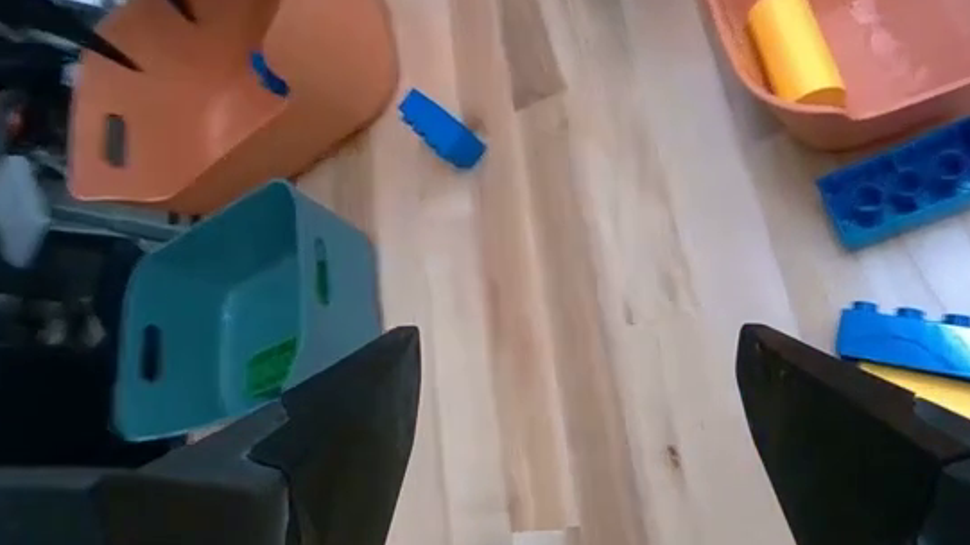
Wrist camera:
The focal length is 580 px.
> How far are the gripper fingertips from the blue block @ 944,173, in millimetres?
~224 millimetres
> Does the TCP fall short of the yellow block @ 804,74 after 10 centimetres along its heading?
Yes
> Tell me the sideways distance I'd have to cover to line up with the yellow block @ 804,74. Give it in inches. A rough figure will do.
5 inches to the right
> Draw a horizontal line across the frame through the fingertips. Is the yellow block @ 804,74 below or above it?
Above
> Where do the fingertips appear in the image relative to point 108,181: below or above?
Below
